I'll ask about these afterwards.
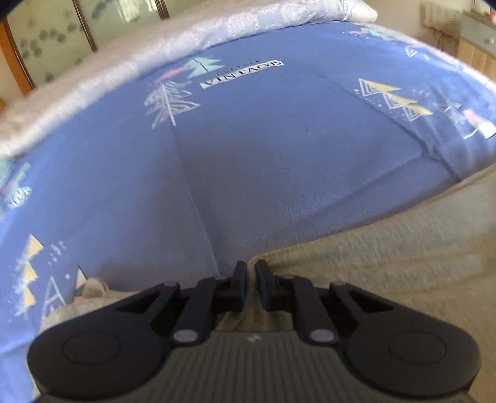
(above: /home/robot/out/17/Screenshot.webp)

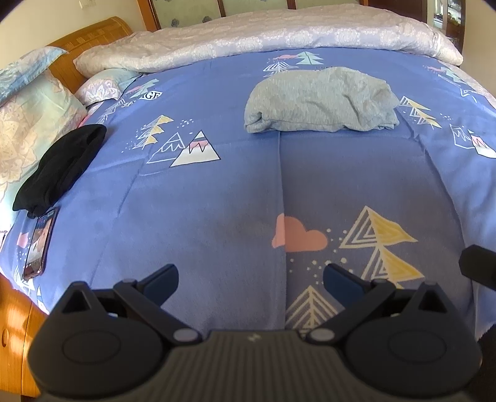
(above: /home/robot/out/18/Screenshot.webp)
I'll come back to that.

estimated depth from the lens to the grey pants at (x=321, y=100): 34.0 cm
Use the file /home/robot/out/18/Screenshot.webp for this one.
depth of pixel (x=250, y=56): 67.9 cm
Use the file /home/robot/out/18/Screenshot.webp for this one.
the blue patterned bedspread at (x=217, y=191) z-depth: 30.0 cm
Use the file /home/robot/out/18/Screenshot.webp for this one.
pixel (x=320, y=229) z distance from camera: 23.9 cm
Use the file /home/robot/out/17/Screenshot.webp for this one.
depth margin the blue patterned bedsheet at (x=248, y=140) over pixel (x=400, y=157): 4.9 cm
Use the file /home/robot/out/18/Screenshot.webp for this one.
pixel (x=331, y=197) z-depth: 26.2 cm
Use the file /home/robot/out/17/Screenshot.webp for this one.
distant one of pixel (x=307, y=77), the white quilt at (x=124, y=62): the white quilt at (x=124, y=62)
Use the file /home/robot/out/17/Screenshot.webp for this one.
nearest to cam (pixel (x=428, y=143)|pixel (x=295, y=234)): pixel (x=295, y=234)
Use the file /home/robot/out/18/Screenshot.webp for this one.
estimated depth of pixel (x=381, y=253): 20.7 cm
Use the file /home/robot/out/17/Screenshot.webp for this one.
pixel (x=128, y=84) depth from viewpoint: 48.7 cm
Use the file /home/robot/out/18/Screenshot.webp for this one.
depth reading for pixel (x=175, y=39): 94.8 cm
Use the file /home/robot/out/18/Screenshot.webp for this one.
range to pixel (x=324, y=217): 24.6 cm
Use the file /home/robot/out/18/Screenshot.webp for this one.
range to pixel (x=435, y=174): 25.5 cm
